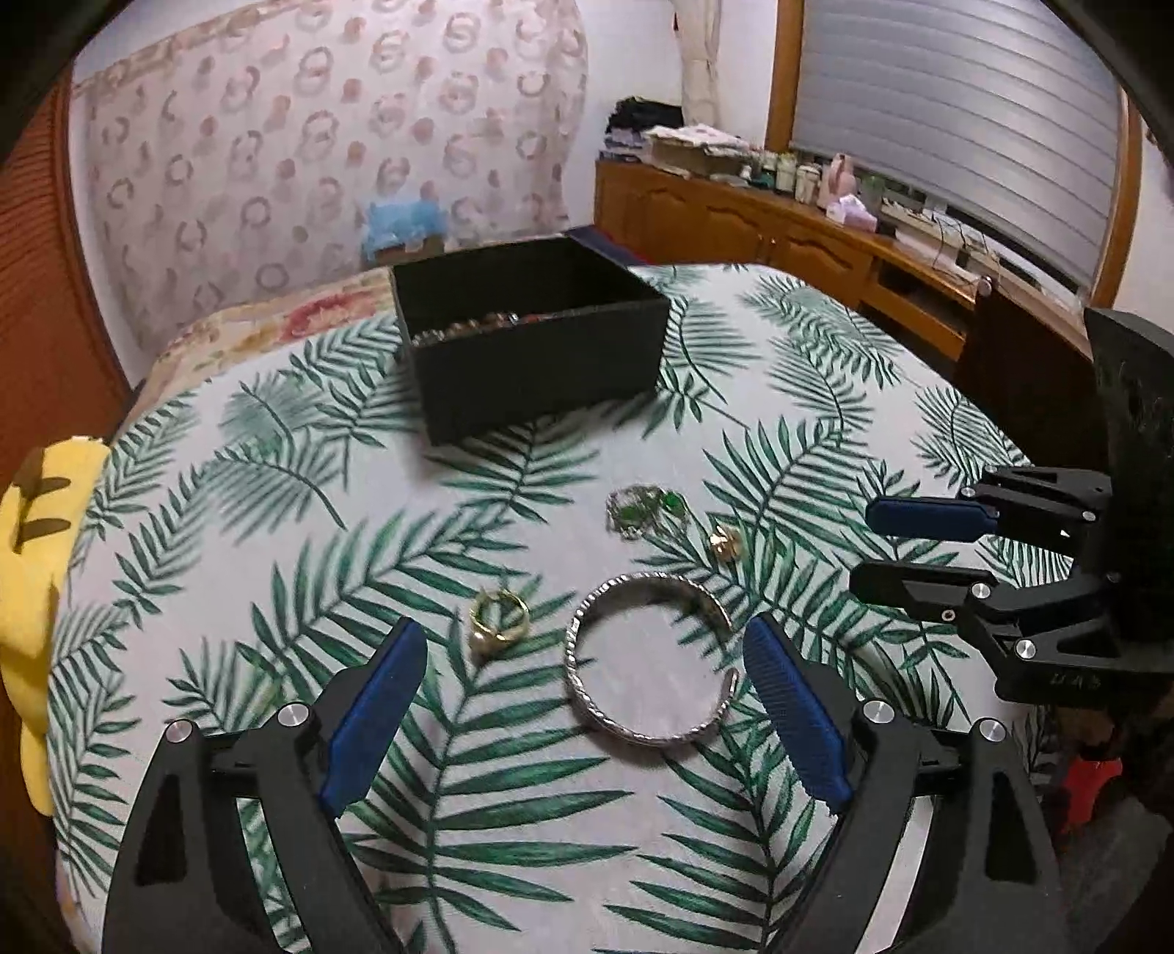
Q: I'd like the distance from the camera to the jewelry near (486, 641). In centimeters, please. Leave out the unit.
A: 14.4
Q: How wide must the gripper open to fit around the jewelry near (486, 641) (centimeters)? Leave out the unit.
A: 2.0
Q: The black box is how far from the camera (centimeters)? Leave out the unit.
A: 20.5
